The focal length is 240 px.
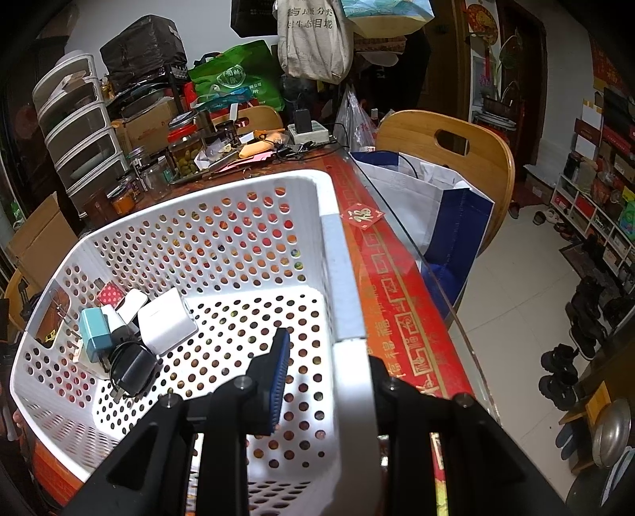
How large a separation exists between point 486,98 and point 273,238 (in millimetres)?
2287

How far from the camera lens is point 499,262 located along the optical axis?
1.189 m

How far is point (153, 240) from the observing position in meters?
0.216

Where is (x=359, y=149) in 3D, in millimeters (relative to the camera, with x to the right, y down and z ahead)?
(153, -417, 747)

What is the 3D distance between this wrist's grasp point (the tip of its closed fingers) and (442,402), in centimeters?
7.5

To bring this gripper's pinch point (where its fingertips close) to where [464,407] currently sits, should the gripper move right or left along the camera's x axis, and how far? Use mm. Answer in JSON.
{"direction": "right", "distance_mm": 52}

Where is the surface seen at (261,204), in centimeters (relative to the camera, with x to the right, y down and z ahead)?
(-4.5, -5.7, 19.9)

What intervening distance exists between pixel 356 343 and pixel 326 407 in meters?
0.127

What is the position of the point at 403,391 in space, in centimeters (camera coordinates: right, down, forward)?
(3.1, 4.2, 7.5)

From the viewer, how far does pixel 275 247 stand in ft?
0.750

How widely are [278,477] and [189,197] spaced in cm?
24.7

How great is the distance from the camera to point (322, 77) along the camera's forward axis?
0.619 meters

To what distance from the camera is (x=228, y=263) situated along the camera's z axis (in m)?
0.240

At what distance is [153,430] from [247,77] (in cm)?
125.6

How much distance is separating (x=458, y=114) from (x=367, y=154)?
180.9 centimetres

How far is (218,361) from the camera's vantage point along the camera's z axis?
21.1 centimetres

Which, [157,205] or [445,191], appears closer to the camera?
[157,205]

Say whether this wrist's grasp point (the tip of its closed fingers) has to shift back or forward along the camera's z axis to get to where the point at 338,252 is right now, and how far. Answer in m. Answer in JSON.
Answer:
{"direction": "back", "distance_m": 0.020}

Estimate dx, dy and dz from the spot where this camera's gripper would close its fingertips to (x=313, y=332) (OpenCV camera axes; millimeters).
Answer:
(-3, 21, 94)

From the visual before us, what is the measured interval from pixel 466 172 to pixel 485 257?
3.531 feet

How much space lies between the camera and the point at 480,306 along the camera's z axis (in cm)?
102.5

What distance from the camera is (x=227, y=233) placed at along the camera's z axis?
217mm

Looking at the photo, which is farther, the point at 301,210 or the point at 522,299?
the point at 522,299

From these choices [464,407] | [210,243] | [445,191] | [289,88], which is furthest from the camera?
[289,88]

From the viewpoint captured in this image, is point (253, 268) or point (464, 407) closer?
point (464, 407)

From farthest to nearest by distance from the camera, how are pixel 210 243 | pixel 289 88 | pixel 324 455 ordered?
pixel 289 88
pixel 210 243
pixel 324 455

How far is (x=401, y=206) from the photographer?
487 mm
